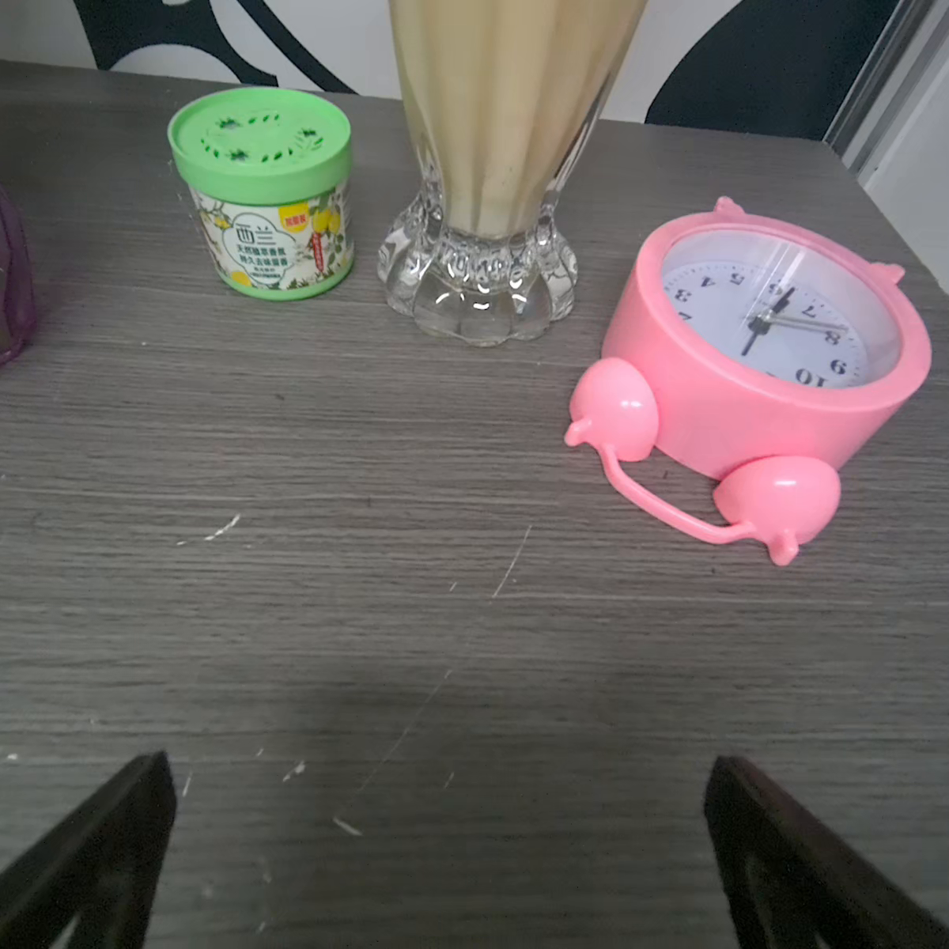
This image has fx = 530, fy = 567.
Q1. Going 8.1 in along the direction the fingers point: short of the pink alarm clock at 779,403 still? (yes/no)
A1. No

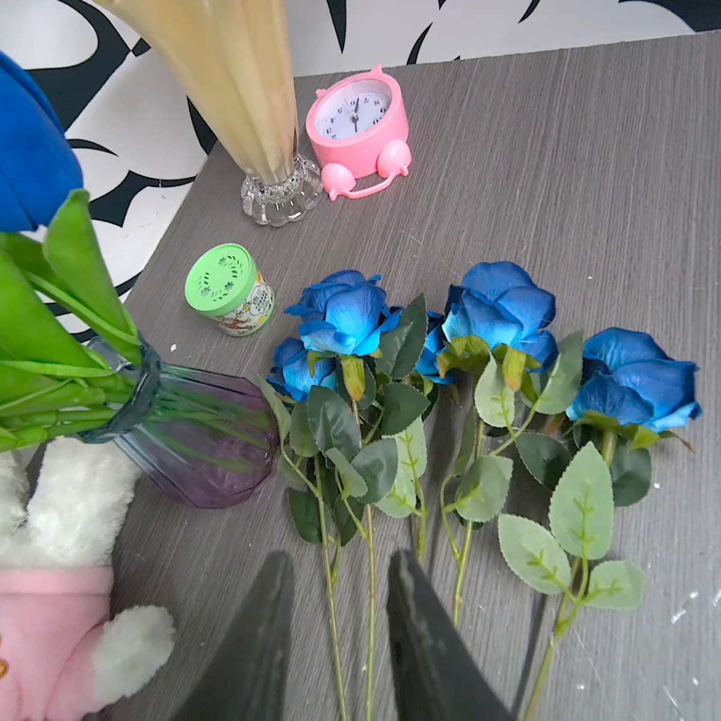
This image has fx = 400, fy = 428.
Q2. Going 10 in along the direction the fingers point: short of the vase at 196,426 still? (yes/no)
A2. No

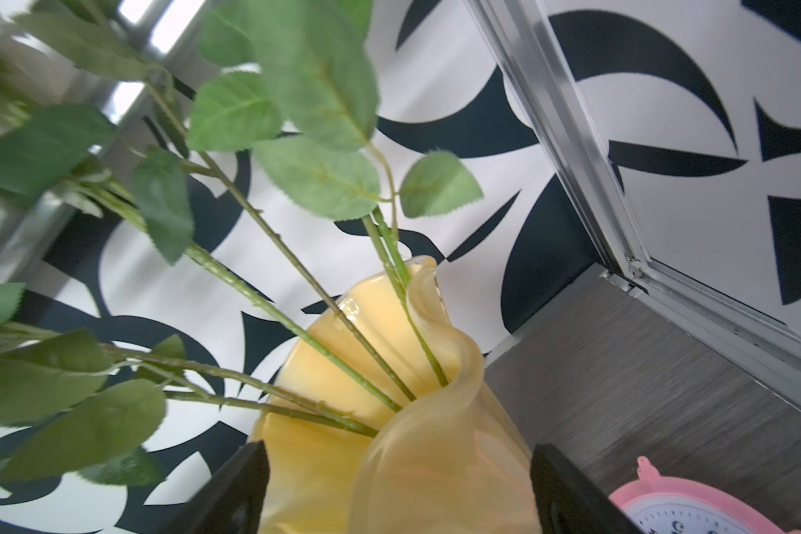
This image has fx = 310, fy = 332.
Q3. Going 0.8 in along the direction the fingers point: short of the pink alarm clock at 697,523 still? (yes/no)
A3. Yes

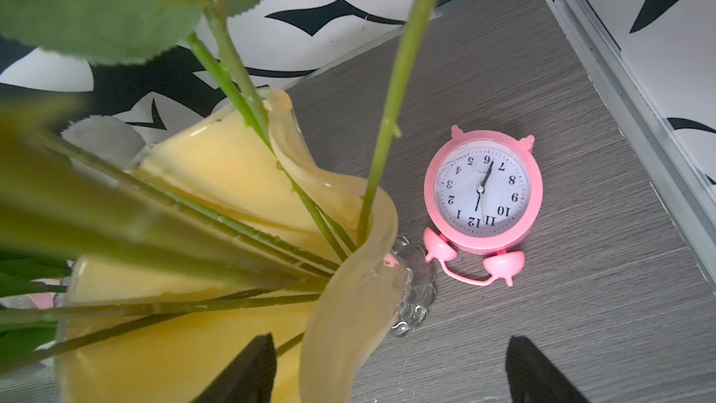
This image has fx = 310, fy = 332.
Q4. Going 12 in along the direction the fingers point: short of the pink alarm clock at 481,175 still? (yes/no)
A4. No

